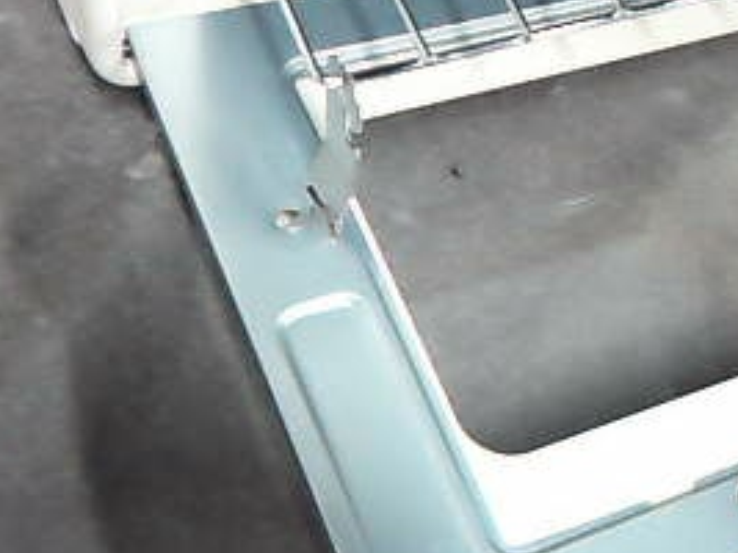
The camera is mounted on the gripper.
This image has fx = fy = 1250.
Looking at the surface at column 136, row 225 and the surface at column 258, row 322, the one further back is the surface at column 136, row 225.
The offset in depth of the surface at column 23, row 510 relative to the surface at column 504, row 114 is -6.7 centimetres.
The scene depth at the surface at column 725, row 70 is 36.5 centimetres.
